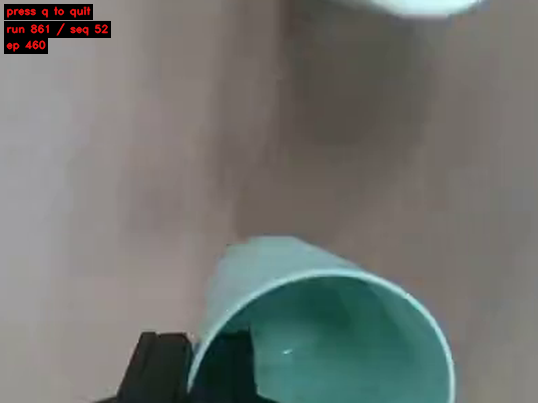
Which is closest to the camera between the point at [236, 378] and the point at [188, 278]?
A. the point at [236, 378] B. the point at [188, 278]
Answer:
A
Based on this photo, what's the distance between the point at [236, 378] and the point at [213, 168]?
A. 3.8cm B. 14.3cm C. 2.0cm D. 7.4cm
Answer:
B
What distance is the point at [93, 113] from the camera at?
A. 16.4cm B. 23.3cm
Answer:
B
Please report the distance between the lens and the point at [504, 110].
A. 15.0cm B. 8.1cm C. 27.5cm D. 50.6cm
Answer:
C
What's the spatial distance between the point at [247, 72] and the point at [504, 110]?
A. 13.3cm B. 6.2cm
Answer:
A
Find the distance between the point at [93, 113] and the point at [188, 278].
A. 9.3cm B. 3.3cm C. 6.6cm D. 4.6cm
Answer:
A
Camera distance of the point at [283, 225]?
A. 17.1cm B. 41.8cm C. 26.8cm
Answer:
C
